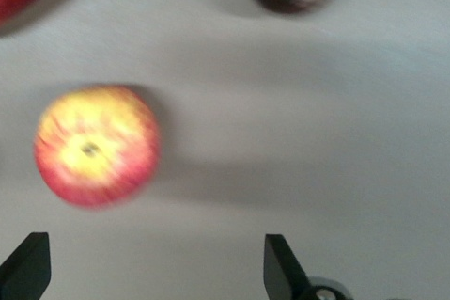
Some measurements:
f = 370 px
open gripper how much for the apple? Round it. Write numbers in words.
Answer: Seven centimetres.
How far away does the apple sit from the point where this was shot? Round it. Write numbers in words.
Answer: Twenty centimetres.
